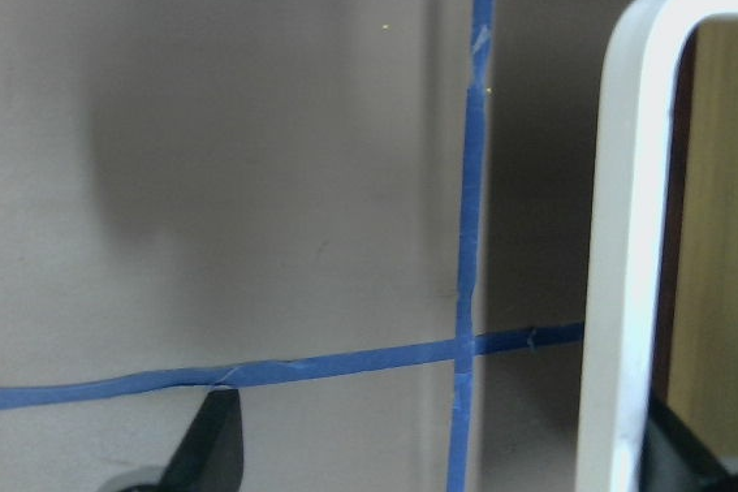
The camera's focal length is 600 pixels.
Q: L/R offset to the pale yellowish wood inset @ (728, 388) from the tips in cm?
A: right 8.2
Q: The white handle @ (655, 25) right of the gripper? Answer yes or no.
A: Yes
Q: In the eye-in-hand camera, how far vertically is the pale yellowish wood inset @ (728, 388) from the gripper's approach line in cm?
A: up 0.3
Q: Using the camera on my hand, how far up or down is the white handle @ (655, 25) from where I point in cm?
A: up 9.4
